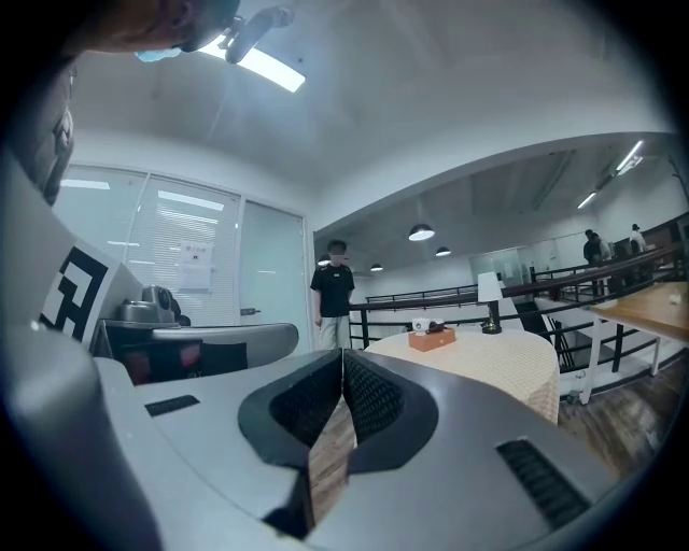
Relative to the camera, point (441, 209) sits at a depth of 3.71 meters.
Seen from the camera, point (285, 228) lies at a depth of 2.09 meters.
From the camera's viewpoint, the farther of point (430, 170) and point (388, 214) is point (388, 214).
Depth comparison of point (482, 257) and point (276, 239): the farther is point (482, 257).
